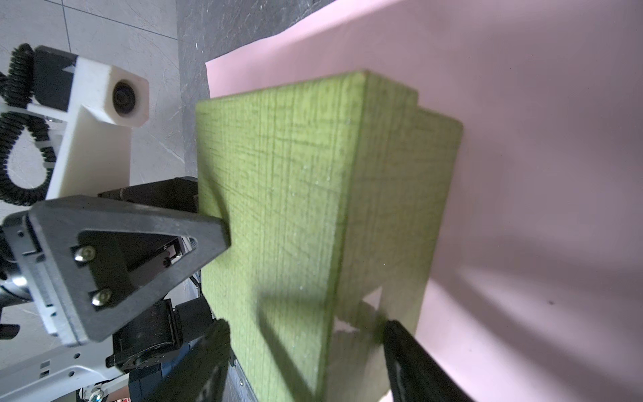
the surface at <363, 260> distance from viewpoint: 6 centimetres
the surface at <548, 289> distance from viewpoint: 8 centimetres
the surface at <292, 24> distance from viewpoint: 18 centimetres
the surface at <441, 287> distance from viewpoint: 11 centimetres
the surface at <317, 36> distance from viewpoint: 16 centimetres
the surface at <438, 298> distance from viewpoint: 11 centimetres
